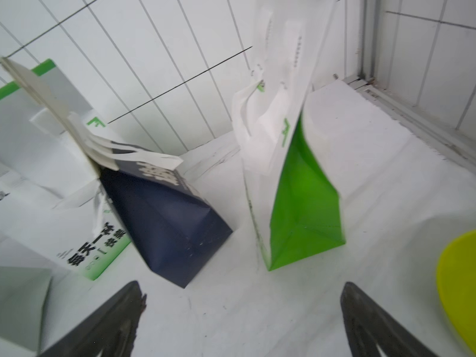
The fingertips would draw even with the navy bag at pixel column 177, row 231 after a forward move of 12.1 cm.
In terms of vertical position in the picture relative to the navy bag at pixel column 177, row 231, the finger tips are further down.
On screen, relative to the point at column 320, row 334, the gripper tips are higher.
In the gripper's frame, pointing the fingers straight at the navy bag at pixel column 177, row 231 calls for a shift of 7.7 cm left and 6.9 cm down.
